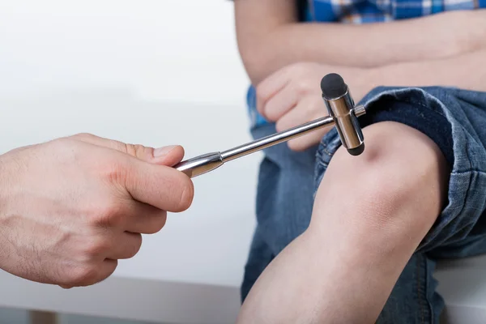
### How much distance separates the camera from the chrome shaft near (248, 149)? Give it in metres.
Roughly 0.620m

### Depth to the metal hammer handle, please. Give it in metres.
Roughly 0.609m

